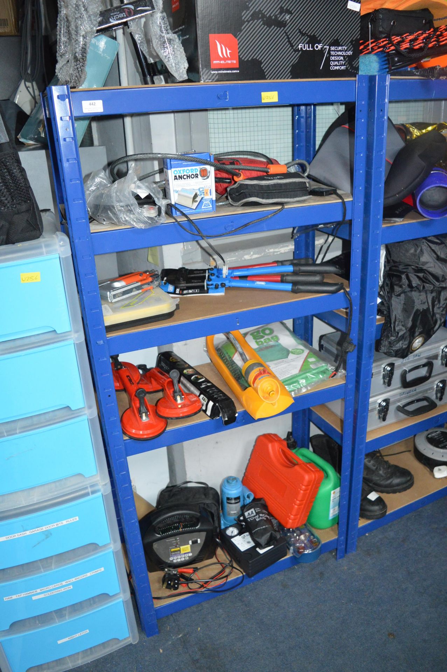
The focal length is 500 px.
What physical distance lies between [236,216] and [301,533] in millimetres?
1280

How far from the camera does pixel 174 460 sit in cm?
201

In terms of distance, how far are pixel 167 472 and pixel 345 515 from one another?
2.37 ft

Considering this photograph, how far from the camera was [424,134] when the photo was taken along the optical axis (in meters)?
1.59

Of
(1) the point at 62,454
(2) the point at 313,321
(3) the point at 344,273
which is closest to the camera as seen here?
(1) the point at 62,454

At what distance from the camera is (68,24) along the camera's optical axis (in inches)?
45.6

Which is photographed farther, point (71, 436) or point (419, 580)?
point (419, 580)

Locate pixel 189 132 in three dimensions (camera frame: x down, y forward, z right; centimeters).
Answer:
(-68, 167, -11)

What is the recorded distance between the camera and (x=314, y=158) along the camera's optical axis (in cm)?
166

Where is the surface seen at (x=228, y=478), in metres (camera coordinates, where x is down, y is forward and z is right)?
(0.56, 1.95, 0.02)

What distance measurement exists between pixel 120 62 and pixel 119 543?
1521 mm

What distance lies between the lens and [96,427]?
1401 mm

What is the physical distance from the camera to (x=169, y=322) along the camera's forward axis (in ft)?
4.47

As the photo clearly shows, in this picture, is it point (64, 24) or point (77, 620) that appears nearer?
point (64, 24)

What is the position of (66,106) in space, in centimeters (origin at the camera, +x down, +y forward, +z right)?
(-49, 108, -34)

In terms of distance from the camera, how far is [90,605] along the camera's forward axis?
161 cm

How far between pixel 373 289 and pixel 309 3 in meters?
0.80

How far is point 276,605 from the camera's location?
1.79m

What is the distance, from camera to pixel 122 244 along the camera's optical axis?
3.99 feet

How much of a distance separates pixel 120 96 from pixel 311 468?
135 cm

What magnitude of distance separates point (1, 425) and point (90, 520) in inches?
15.9

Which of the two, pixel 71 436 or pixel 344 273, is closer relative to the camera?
pixel 71 436

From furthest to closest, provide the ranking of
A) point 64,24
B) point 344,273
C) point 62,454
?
point 344,273
point 62,454
point 64,24
